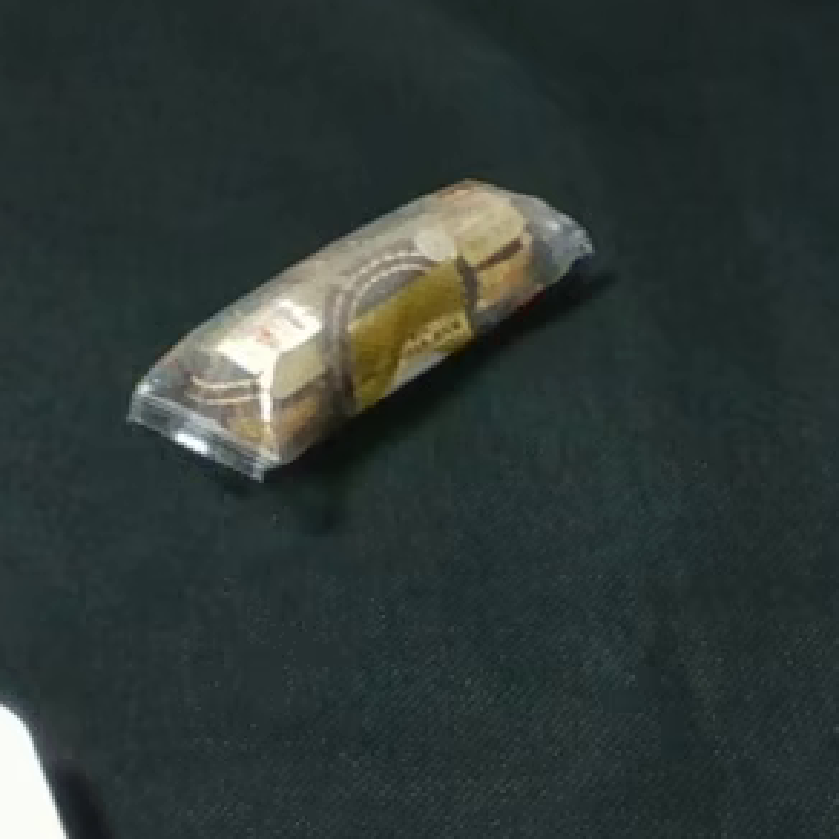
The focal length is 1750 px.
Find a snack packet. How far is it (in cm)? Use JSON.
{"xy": [400, 294], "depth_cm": 47.4}
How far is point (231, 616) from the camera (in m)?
0.438
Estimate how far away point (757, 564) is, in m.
0.458
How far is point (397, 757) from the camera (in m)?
0.414
